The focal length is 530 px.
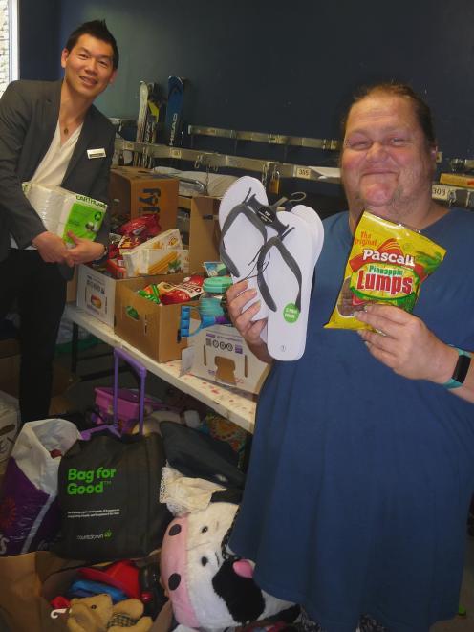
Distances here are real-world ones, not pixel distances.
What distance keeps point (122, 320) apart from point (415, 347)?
1.45 metres

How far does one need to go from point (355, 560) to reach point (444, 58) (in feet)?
7.33

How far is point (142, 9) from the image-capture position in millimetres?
4199

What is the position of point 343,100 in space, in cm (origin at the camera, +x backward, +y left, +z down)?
(-280, -56, -113)

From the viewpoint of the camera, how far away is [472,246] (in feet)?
2.91

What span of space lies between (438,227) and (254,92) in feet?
8.77

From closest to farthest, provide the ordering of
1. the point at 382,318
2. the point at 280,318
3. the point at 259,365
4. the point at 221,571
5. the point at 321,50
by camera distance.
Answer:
the point at 382,318
the point at 280,318
the point at 221,571
the point at 259,365
the point at 321,50

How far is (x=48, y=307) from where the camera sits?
216 cm

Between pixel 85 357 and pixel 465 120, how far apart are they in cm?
257

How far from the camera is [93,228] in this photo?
202cm

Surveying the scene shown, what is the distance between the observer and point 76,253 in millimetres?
1972

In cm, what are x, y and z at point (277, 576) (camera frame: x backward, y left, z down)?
(-104, -8, 51)

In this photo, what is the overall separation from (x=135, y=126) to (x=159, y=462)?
344cm

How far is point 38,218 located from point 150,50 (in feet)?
9.33

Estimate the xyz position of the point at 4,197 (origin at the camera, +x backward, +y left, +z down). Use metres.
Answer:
(-1.89, 0.82, -0.42)

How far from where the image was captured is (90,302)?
7.54 feet

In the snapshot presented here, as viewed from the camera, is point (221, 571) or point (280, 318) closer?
point (280, 318)

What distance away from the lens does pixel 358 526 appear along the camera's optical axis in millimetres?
950

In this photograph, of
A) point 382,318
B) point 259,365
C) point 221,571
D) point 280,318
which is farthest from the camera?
point 259,365

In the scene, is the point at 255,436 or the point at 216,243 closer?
the point at 255,436

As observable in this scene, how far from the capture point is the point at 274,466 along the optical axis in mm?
1030

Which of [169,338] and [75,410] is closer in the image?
[169,338]

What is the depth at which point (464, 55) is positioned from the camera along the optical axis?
2303 mm
